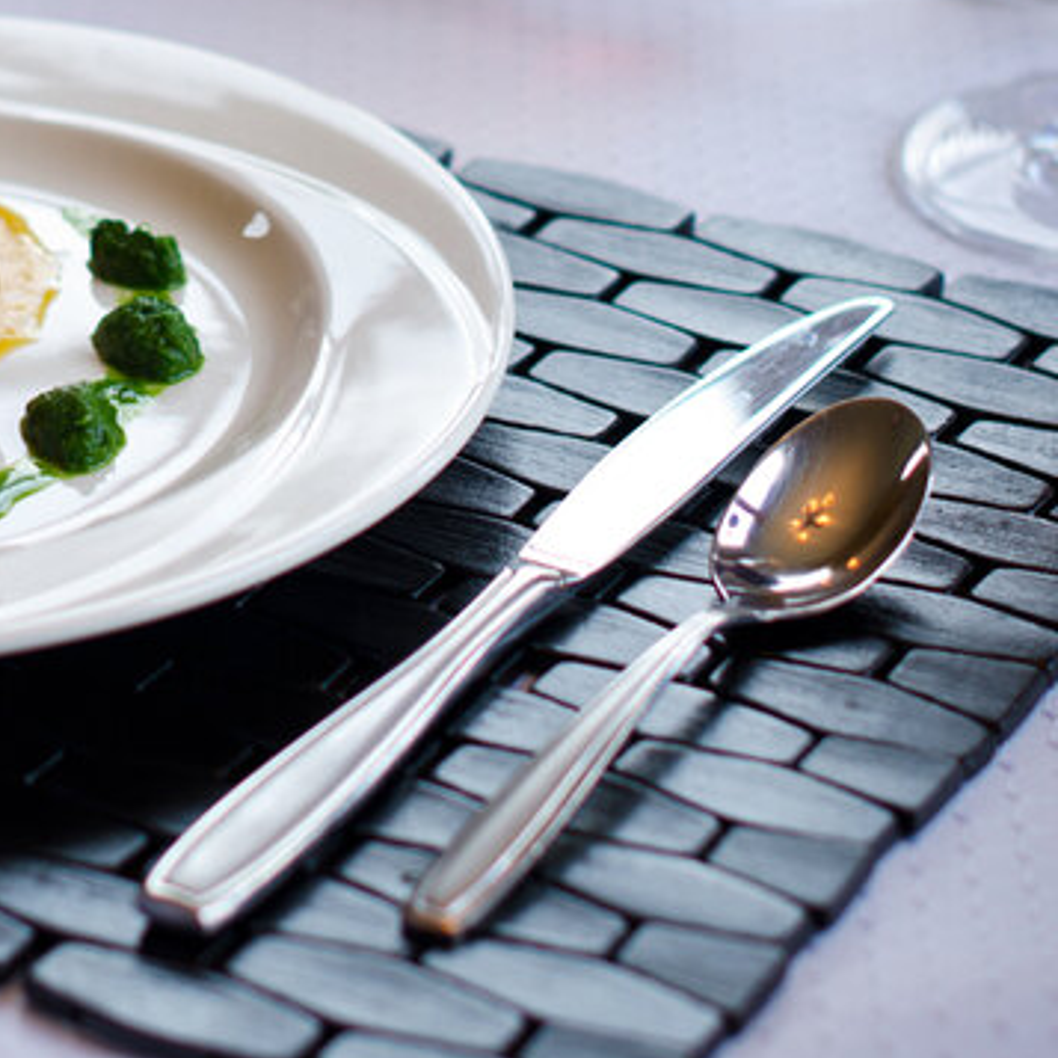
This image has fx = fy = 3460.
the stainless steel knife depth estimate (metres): 0.63
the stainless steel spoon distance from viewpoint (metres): 0.65
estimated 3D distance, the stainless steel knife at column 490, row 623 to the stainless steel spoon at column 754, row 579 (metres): 0.06
